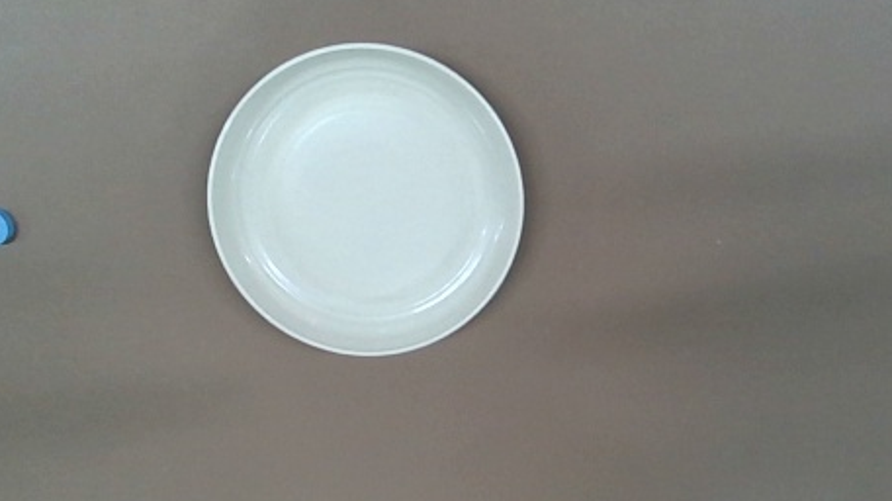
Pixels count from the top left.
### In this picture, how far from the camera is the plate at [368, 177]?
48.7 cm

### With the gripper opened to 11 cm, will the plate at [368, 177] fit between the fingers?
no

